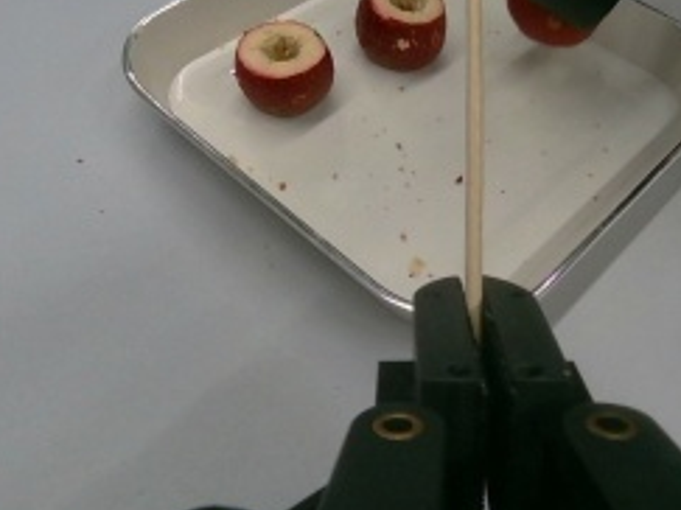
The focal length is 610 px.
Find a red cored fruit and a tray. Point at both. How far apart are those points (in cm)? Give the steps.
Red cored fruit: at (284, 71), depth ≈ 17.7 cm
Tray: at (601, 107), depth ≈ 20.5 cm
Difference across the image ≈ 10.1 cm
Depth difference = 20.5 - 17.7 = 2.8 cm
Distance = √(difference across the image² + depth difference²) = √(10.1² + 2.8²) = 10.5 cm
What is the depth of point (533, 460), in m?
0.074
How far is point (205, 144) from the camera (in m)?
0.163
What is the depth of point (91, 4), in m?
0.221
